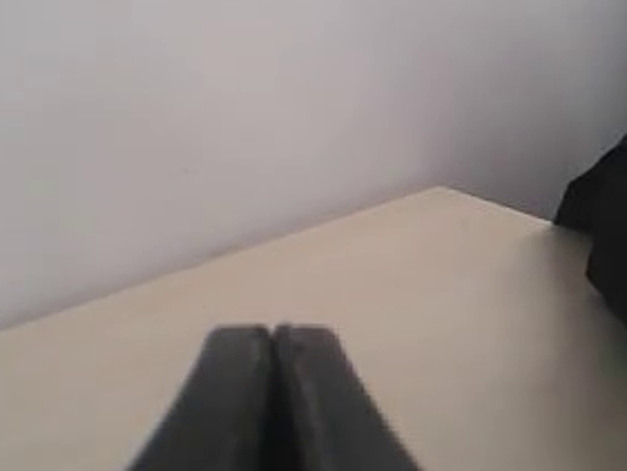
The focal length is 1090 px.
**what is distance of the spot at pixel (130,402) to the camera
Give it in millimeters.**
Roughly 696 mm

**Hey, which is nearer the camera, the spot at pixel (157,255) or the spot at pixel (88,7)?**
The spot at pixel (88,7)

**Is the distance from the camera to the spot at pixel (335,387) smaller than the distance from the camera to the spot at pixel (1,418)?**
Yes

**Check whether the distance from the camera to the spot at pixel (16,213) exceeds 1000 mm.**
No

**camera to the spot at pixel (556,135) distance pls
Give it in millimeters.**
Roughly 1254 mm

